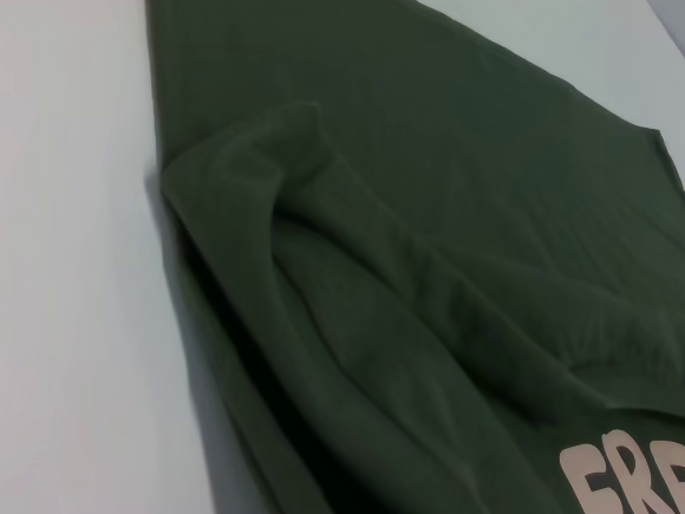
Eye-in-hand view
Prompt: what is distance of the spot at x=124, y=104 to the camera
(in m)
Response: The spot at x=124, y=104 sits about 0.270 m away.

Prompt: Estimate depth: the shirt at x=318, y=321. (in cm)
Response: It's roughly 26.1 cm from the lens.

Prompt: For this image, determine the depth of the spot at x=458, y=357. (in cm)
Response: Approximately 30.6 cm.

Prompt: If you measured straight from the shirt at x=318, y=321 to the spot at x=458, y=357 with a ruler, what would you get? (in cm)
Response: 7.6 cm

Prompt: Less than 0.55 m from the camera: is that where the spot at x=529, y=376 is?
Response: Yes.

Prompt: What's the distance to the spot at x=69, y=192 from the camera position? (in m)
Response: The camera is 0.231 m from the spot at x=69, y=192.

